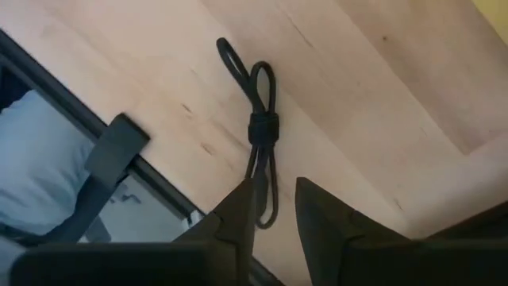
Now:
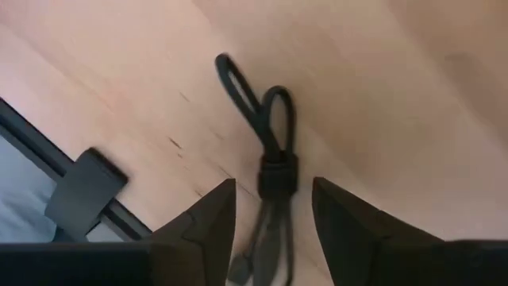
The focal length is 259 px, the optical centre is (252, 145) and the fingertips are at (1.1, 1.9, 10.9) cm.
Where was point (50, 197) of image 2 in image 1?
[87, 155]
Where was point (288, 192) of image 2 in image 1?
[272, 140]
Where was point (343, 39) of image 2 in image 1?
[307, 26]
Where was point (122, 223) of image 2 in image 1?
[145, 175]
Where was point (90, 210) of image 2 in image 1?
[120, 165]
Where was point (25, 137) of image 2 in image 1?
[68, 104]
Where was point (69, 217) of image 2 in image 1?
[103, 171]
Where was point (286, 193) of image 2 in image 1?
[270, 141]
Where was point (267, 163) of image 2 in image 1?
[255, 117]
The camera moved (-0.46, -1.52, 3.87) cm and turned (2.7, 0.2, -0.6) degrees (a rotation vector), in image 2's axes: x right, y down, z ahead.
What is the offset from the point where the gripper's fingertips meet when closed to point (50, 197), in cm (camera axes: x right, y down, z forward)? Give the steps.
Same point in image 1: (87, 155)
Lens distortion: small
With the camera's turn undone = (87, 155) rotated by (-2.7, -0.2, 0.6) degrees = (85, 166)
Disparity in x = 85 - 50 = 35 px
Pixels from centre = 85 - 252 = -167 px
Depth = (focal length * move right - pixels from centre * move ahead) / disparity = (259 * (-0.46) - (-167) * 3.87) / 35 = (-119.14 - (-646.29)) / 35 = 527.15 / 35 = 15.1 cm
Right of the camera = (x - centre x) * depth / focal length = (50 - 252) * 15.1 / 259 = -11.8 cm
Down from the camera = (y - centre y) * depth / focal length = (197 - 145) * 15.1 / 259 = 3.0 cm
Offset = (right, down, depth) - fingertips = (-11.8, 3.0, 15.1) - (1.1, 1.9, 10.9) = (-12.9, 1.1, 4.2) cm
Between the fingers? no
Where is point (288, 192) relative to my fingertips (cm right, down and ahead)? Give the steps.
Same point in image 1: (272, 140)
Lens distortion: small
With the camera's turn undone = (272, 140) rotated by (-2.7, -0.2, 0.6) degrees = (271, 152)
Disparity in y = 152 - 192 = -40 px
Pixels from centre = 152 - 145 = 7 px
Depth = (focal length * move down - pixels from centre * move ahead) / disparity = (259 * (-1.52) - 7 * 3.87) / (-40) = (-393.68 - 27.09) / (-40) = -420.77 / (-40) = 10.5 cm
Right of the camera = (x - centre x) * depth / focal length = (288 - 252) * 10.5 / 259 = 1.5 cm
Down from the camera = (y - centre y) * depth / focal length = (192 - 145) * 10.5 / 259 = 1.9 cm
Offset = (right, down, depth) - fingertips = (1.5, 1.9, 10.5) - (1.1, 1.9, 10.9) = (0.4, 0.0, -0.4) cm
Between the fingers? yes
